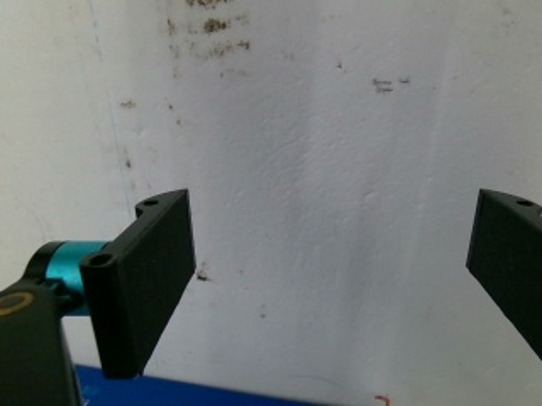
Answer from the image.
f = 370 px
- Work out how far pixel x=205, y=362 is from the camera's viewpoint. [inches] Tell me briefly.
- I'd estimate 9.7 in.
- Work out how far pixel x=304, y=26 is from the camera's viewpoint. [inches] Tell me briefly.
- I'd estimate 6.3 in.
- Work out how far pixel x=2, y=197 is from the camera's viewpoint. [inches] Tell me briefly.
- I'd estimate 9.2 in.
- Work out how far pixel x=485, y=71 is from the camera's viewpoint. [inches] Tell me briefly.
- I'd estimate 5.9 in.
